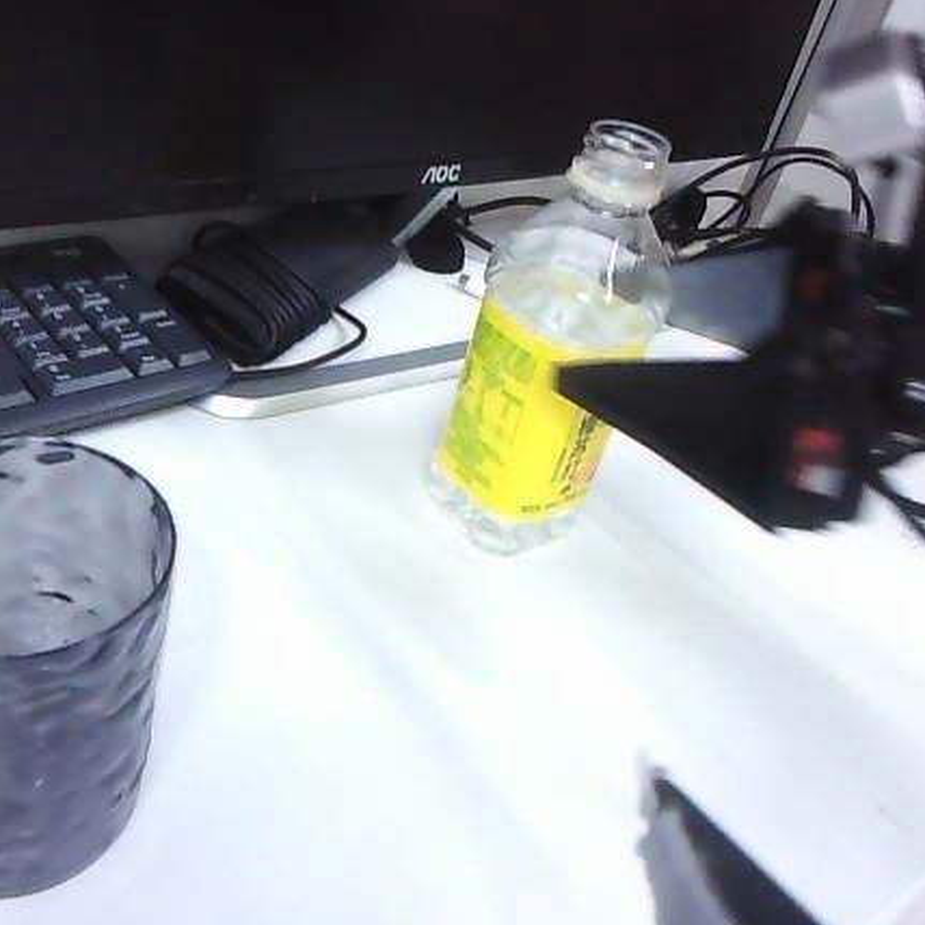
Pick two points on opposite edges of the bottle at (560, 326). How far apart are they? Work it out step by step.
Real size ≈ 16.8 cm
Endpoints: (468, 531), (649, 129)
Size in pixels = √((649 − 468)² + (531 − 129)²) = 441 px
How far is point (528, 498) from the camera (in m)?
0.379
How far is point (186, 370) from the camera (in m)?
0.420
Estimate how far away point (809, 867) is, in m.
0.309
